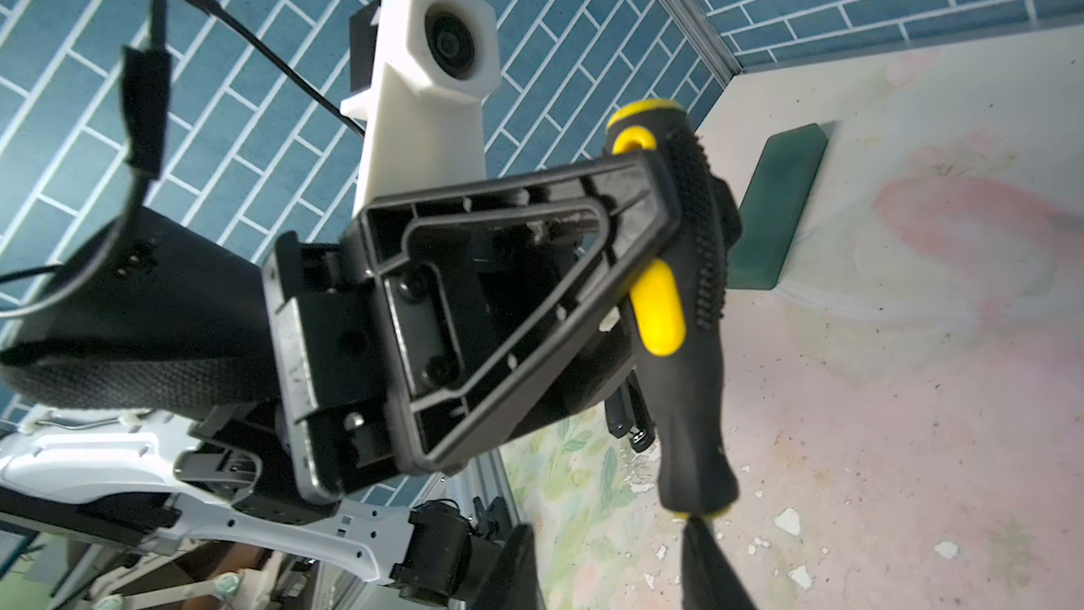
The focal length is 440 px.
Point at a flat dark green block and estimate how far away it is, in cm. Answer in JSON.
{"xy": [777, 200], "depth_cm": 49.2}
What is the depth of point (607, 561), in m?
0.450
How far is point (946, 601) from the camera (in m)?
0.258
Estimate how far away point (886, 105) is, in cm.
47.9
